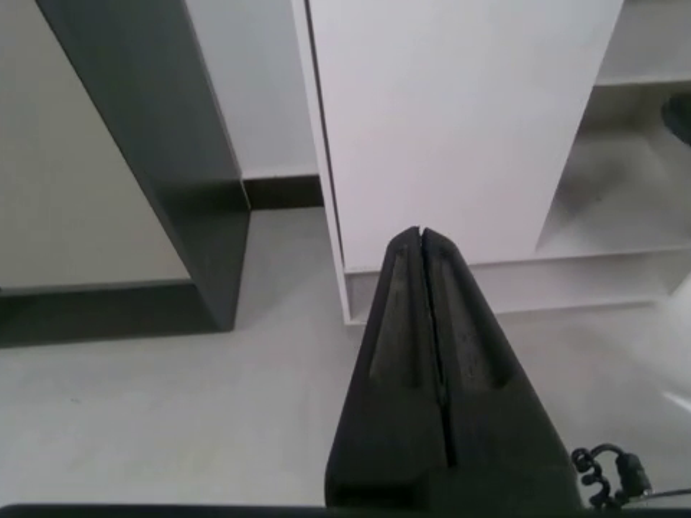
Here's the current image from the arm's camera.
Find the distance between the spot at <82, 148> and the camera. [cm] -> roughly 45.0 cm
For this image, determine the depth of the floor at <140, 417>. [cm] -> roughly 64.9 cm
Which is at a greater distance from the camera, the spot at <210, 327> or the spot at <366, 71>? -> the spot at <210, 327>
The spot at <15, 95> and the spot at <606, 312>: which is further from the camera? -> the spot at <606, 312>
Less than 36 cm between the lens and the spot at <219, 135>? True or false? -> false
